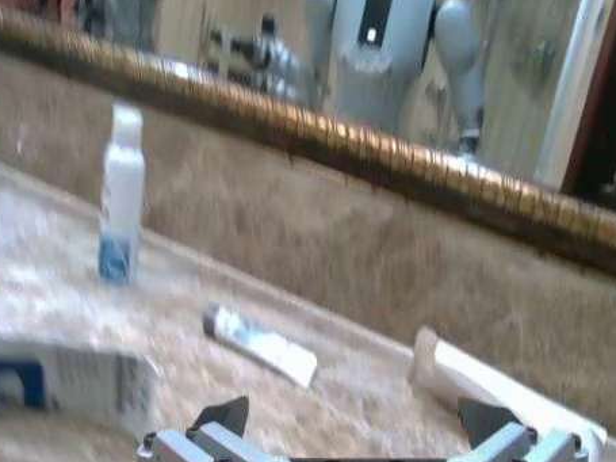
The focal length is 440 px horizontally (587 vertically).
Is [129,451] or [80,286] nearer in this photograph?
[129,451]

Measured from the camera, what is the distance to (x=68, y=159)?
666 mm

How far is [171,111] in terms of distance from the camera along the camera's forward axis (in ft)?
1.970

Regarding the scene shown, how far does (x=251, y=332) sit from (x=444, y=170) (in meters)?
0.244

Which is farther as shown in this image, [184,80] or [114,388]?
[184,80]

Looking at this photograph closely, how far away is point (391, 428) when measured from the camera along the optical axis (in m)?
0.389

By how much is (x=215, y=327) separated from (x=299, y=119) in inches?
8.32

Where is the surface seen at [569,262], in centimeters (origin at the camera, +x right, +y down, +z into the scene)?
(28.2, 2.5, 46.2)

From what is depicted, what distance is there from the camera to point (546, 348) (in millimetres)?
476

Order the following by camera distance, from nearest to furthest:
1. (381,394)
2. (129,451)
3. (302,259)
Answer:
1. (129,451)
2. (381,394)
3. (302,259)

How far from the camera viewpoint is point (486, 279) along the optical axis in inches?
19.29

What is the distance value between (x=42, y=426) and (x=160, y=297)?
0.649 ft

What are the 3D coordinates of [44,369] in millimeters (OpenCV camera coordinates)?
(-173, 68, 296)

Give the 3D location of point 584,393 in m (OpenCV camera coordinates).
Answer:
(0.307, 0.135, 0.468)

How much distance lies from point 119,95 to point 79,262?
7.88 inches

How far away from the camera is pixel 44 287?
445mm

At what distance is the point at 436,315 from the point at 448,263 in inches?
1.90

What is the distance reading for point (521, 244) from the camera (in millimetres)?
475

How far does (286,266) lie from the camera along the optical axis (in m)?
0.568

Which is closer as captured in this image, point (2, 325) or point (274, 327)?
point (2, 325)

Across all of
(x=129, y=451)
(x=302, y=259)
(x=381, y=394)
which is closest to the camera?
(x=129, y=451)

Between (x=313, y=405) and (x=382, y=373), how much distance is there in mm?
109

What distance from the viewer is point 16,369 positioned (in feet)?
0.964
